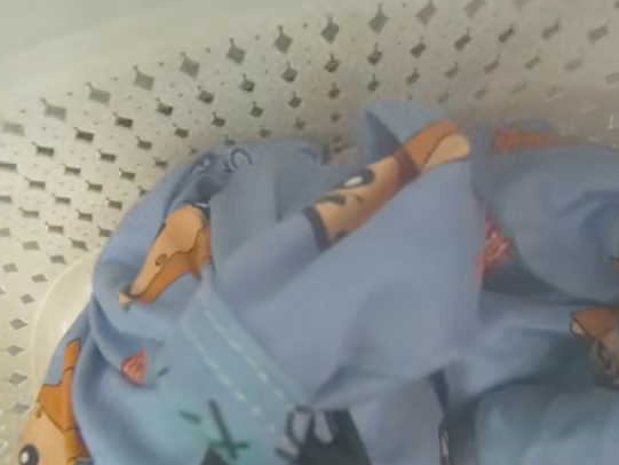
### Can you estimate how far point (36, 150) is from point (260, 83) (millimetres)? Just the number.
61

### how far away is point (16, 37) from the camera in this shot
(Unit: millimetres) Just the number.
117

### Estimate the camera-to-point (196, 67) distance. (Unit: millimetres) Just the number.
134

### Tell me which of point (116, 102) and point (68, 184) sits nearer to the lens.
point (116, 102)

